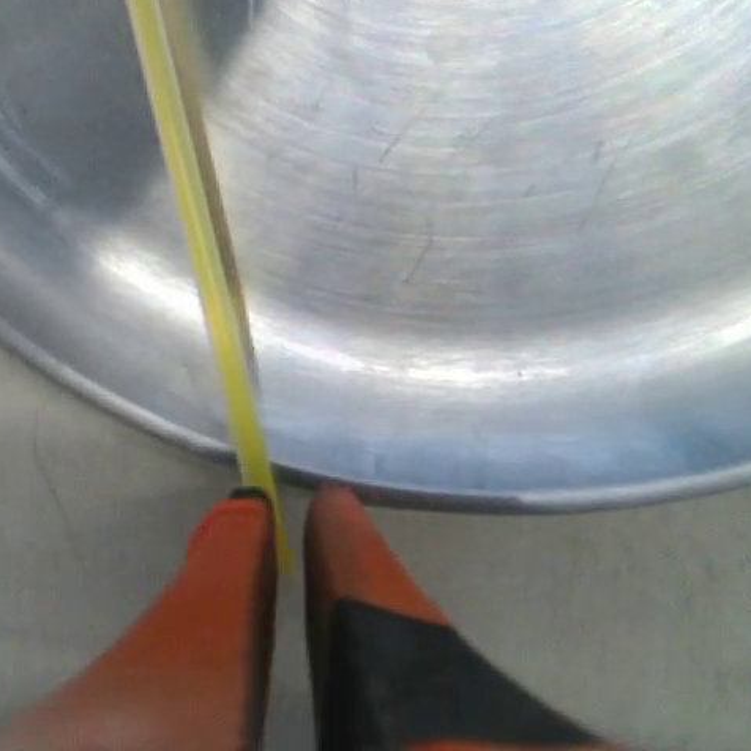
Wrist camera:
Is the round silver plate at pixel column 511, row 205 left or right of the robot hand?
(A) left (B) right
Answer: B
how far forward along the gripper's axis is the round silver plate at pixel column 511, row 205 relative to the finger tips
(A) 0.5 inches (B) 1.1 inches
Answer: B
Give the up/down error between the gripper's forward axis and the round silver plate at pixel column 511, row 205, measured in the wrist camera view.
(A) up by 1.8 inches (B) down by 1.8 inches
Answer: A
